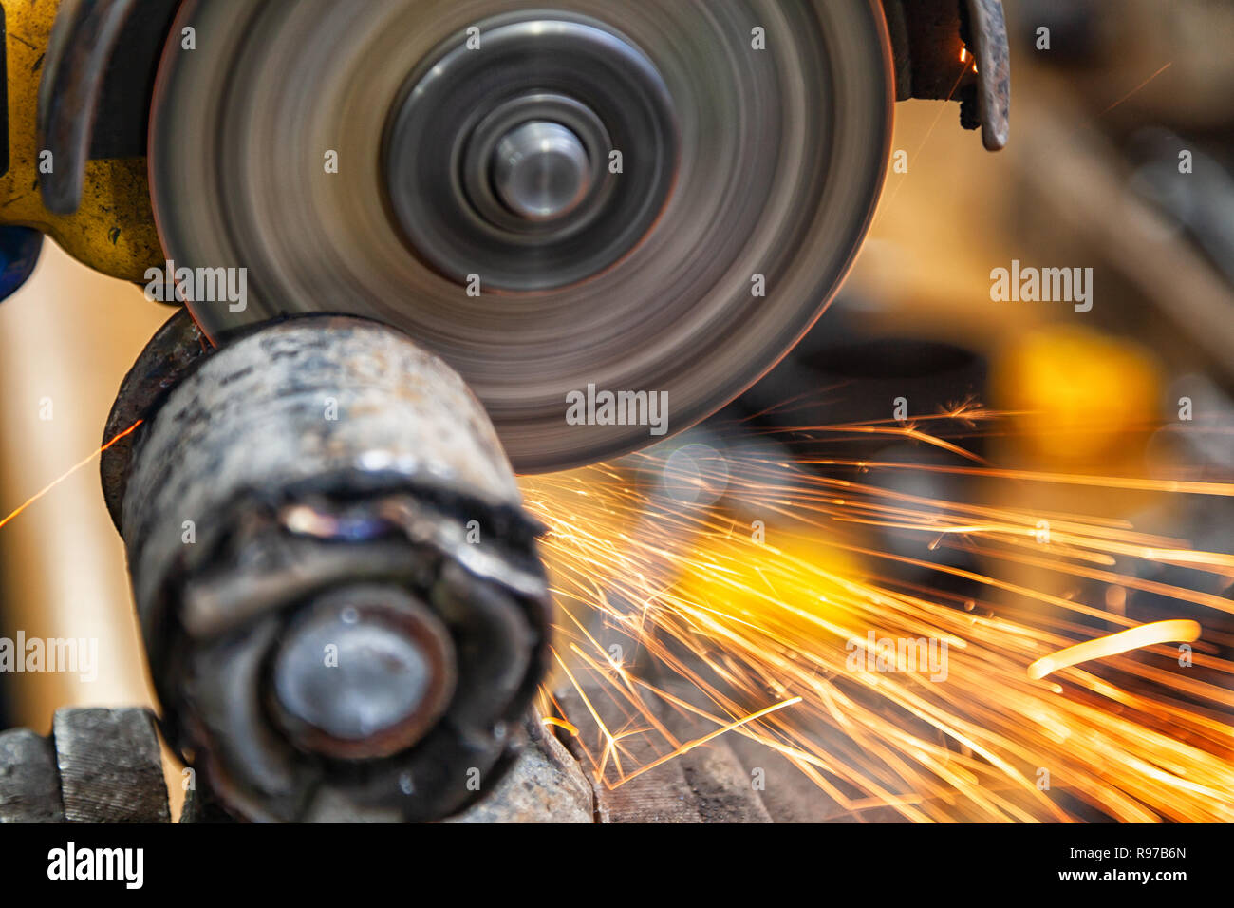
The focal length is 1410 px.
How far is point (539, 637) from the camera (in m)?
0.182
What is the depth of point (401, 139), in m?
0.222
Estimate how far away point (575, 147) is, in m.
0.220
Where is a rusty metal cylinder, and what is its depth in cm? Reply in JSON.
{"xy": [329, 572], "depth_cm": 17.6}
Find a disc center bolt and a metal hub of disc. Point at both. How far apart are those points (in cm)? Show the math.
Disc center bolt: pixel (541, 171), depth ≈ 21.9 cm
Metal hub of disc: pixel (530, 152), depth ≈ 21.7 cm
Offset in the image plane ≈ 0.3 cm
Depth offset = 21.9 - 21.7 = 0.2 cm
Total distance = √(offset in the image plane² + depth offset²) = √(0.3² + 0.2²) = 0.4 cm
